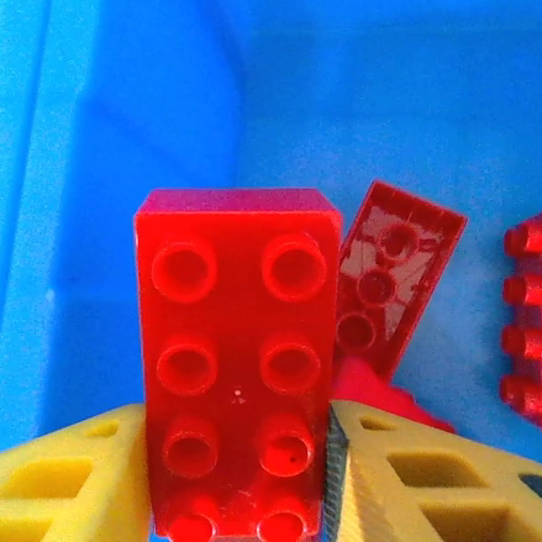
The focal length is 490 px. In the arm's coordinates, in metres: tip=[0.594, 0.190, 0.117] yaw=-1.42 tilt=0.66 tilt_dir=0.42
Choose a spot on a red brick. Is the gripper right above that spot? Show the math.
Red brick: pixel (235, 346)
Where the gripper would land: (239, 430)
Gap right in the picture ≈ 0.004 m
Gap up in the picture ≈ 0.017 m
Picture right, in the arm's axes = (cos(yaw), sin(yaw)) = (cos(-1.42), sin(-1.42)) = (0.150, -0.989)
Picture up, in the arm's axes = (-sin(yaw), cos(yaw)) = (0.989, 0.150)
Move = gap right * picture right + gap up * picture up = 0.004 * (0.150, -0.989) + 0.017 * (0.989, 0.150) = (0.017, -0.001) m
New position = tip + move = (0.594, 0.190) + (0.017, -0.001) = (0.611, 0.189) m
Distance to move = sqrt(0.017^2 + (-0.001)^2) = 0.017 m
Lined up (within 0.02 m)? 0.017 < 0.02, so yes
